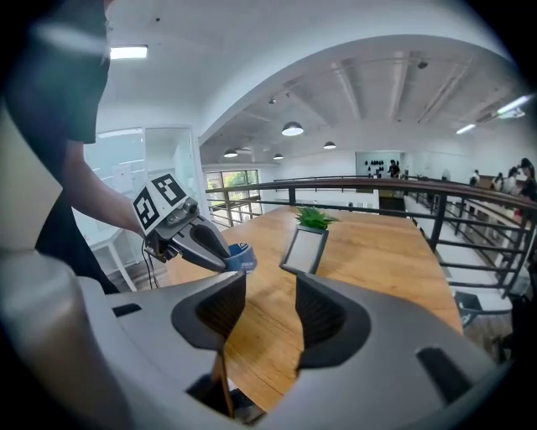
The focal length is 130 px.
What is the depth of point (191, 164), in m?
2.306
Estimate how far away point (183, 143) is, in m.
2.359
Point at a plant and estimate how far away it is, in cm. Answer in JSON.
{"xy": [310, 217], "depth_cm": 41.8}
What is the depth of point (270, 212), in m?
1.027
